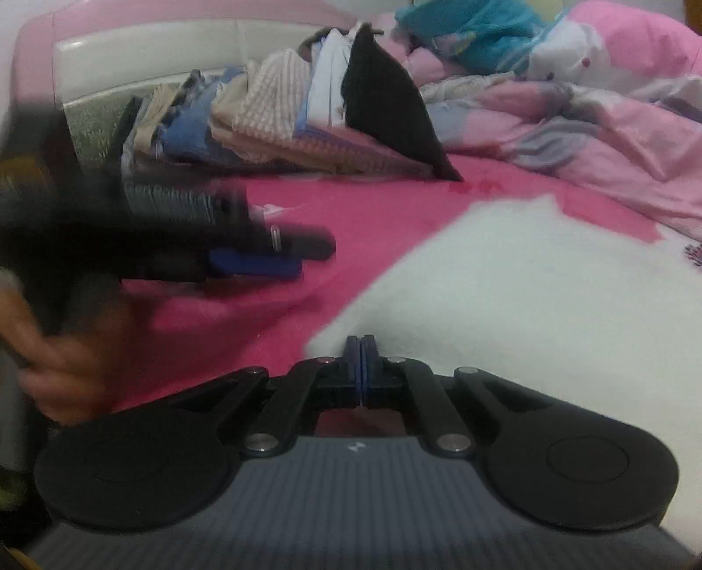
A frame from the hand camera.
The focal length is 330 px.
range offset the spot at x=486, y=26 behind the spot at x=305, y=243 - 40.3 cm
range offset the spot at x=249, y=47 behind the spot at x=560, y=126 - 46.5 cm
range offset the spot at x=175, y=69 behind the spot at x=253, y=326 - 58.3 cm
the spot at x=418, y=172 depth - 45.0 cm
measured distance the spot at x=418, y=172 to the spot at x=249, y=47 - 98.9 cm
